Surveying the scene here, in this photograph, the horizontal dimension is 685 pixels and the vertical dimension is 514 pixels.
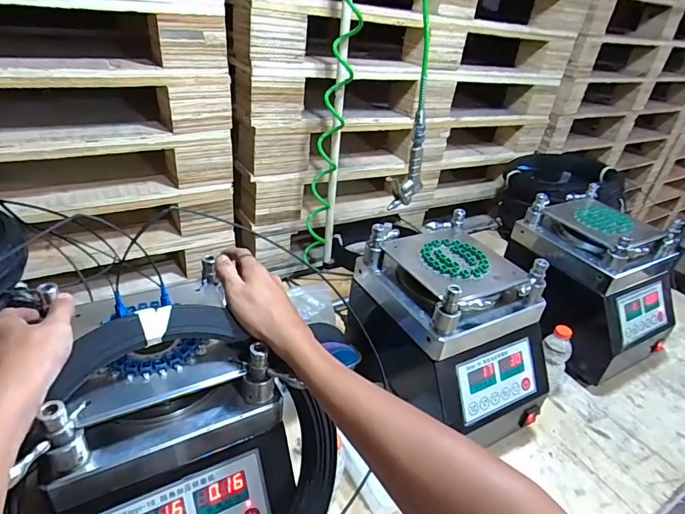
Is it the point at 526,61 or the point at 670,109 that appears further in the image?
the point at 670,109

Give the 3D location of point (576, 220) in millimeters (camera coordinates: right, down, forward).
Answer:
(451, -71, 829)

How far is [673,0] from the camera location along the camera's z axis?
136.7cm

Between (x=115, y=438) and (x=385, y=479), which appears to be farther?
(x=115, y=438)

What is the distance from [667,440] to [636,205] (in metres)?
1.678

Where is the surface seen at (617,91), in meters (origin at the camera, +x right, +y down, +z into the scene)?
(1.083, -0.654, 1.694)

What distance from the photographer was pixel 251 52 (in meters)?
0.850

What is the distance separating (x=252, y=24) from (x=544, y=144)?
107.8 cm

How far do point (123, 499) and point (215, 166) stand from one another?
0.668m

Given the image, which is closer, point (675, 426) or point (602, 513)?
point (602, 513)

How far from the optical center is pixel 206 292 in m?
0.544

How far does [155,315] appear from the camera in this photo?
41.2 cm

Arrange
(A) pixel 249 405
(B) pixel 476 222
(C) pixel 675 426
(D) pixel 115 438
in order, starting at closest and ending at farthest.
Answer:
(D) pixel 115 438, (A) pixel 249 405, (C) pixel 675 426, (B) pixel 476 222

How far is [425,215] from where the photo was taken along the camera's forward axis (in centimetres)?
133.4

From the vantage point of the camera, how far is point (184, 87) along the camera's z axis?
820 millimetres

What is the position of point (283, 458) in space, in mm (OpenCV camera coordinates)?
(-65, 223, 477)

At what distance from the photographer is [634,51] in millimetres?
1528

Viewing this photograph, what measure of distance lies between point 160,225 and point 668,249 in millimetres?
1044

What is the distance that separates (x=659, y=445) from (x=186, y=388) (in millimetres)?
802

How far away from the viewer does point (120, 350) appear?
0.395 metres

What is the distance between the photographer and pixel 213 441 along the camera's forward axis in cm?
43.4

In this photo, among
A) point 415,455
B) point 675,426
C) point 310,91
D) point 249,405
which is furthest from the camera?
point 310,91

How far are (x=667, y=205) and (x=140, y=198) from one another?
104.27 inches
